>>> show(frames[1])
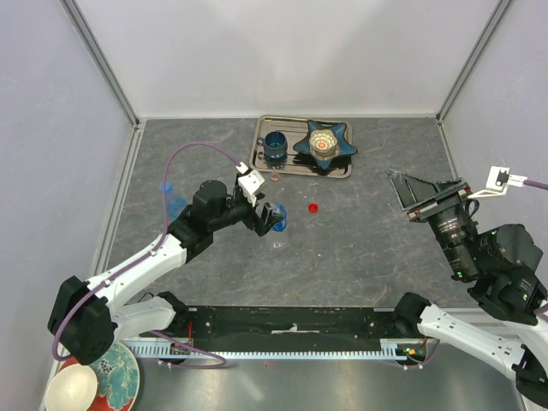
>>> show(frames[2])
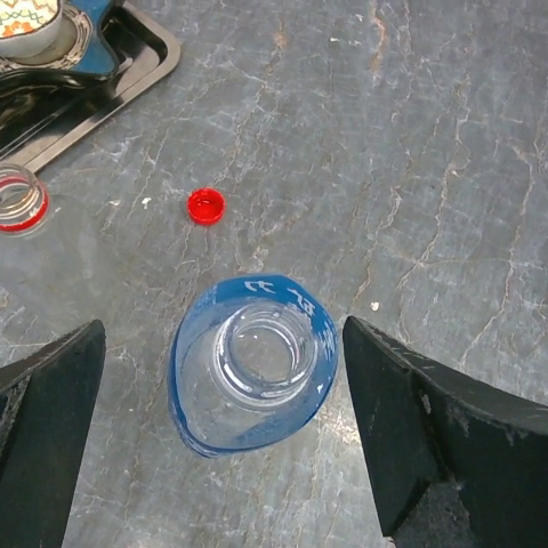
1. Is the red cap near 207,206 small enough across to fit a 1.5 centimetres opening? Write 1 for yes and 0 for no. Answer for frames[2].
0
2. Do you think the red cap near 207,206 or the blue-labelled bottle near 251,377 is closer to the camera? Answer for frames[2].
the blue-labelled bottle
